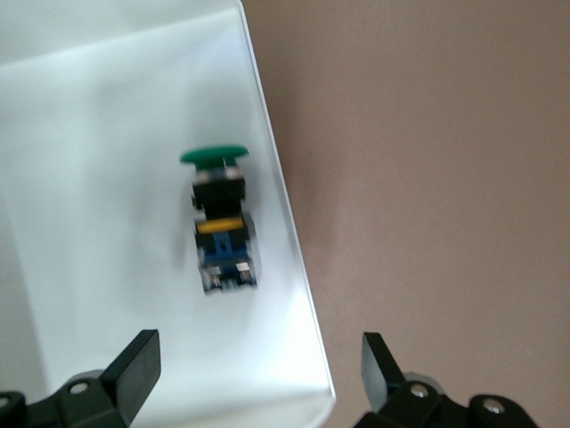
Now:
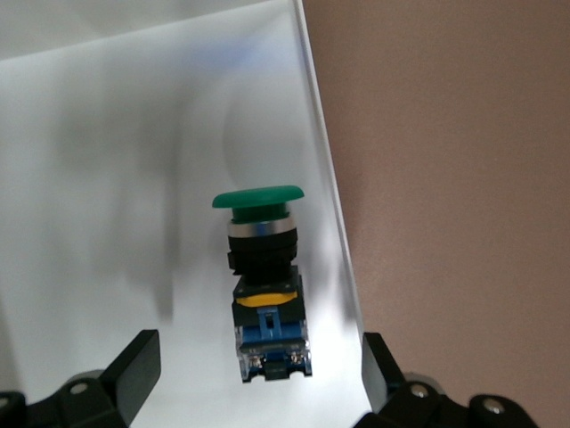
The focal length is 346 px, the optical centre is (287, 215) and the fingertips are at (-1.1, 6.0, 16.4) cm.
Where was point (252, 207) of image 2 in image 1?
[208, 159]
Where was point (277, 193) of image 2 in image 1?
[227, 150]
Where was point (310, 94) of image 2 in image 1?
[253, 80]
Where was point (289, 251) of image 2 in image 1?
[237, 193]
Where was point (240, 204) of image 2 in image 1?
[199, 158]
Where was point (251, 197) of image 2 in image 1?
[208, 154]
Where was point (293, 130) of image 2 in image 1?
[241, 107]
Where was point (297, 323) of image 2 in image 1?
[243, 245]
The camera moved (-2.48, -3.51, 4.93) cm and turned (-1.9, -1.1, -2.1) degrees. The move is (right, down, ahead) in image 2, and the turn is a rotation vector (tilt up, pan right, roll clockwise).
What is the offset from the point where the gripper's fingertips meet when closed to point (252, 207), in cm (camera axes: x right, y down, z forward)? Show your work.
Match in image 1: (208, 159)
Lens distortion: small
Without the rotation = (208, 159) rotated by (1.9, 1.1, 2.1) degrees = (217, 145)
Disparity in y = 145 − 207 = -62 px
Pixels from centre = 145 − 215 = -70 px
Depth = (focal length × move down − pixels from centre × move ahead) ÷ disparity = (346 × (-3.51) − (-70) × 4.93) ÷ (-62) = (-1214.46 − (-345.1)) ÷ (-62) = -869.36 ÷ (-62) = 14.0 cm
Right of the camera = (x − centre x) × depth ÷ focal length = (252 − 287) × 14.0 ÷ 346 = -1.4 cm
Down from the camera = (y − centre y) × depth ÷ focal length = (207 − 215) × 14.0 ÷ 346 = -0.3 cm
Offset = (right, down, depth) − fingertips = (-1.4, -0.3, 14.0) − (-1.1, 6.0, 16.4) = (-0.3, -6.3, -2.4) cm
Between the fingers? no
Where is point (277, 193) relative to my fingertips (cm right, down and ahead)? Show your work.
Match in image 1: (227, 150)
Lens distortion: small
Without the rotation = (227, 150) rotated by (1.9, 1.1, 2.1) degrees = (236, 136)
Disparity in y = 136 − 193 = -57 px
Pixels from centre = 136 − 215 = -79 px
Depth = (focal length × move down − pixels from centre × move ahead) ÷ disparity = (346 × (-3.51) − (-79) × 4.93) ÷ (-57) = (-1214.46 − (-389.47)) ÷ (-57) = -824.99 ÷ (-57) = 14.5 cm
Right of the camera = (x − centre x) × depth ÷ focal length = (277 − 287) × 14.5 ÷ 346 = -0.4 cm
Down from the camera = (y − centre y) × depth ÷ focal length = (193 − 215) × 14.5 ÷ 346 = -0.9 cm
Offset = (right, down, depth) − fingertips = (-0.4, -0.9, 14.5) − (-1.1, 6.0, 16.4) = (0.7, -6.9, -1.9) cm
Between the fingers? no
